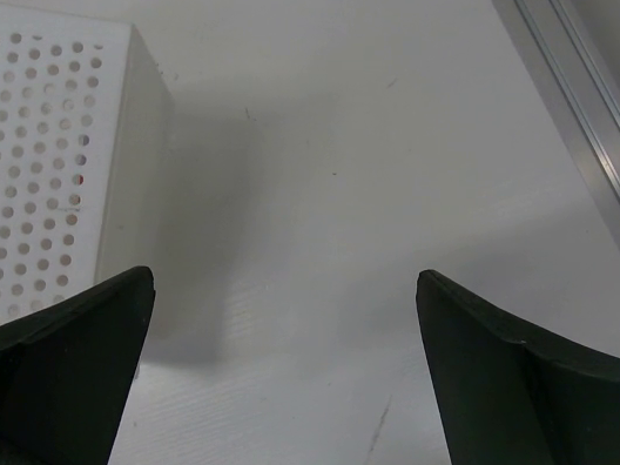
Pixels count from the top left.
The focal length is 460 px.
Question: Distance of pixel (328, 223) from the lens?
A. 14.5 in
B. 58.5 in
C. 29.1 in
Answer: A. 14.5 in

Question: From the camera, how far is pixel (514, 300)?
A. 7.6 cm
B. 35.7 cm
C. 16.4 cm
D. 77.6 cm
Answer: B. 35.7 cm

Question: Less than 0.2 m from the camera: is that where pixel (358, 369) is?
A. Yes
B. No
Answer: B. No

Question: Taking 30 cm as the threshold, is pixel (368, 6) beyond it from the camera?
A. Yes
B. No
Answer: A. Yes

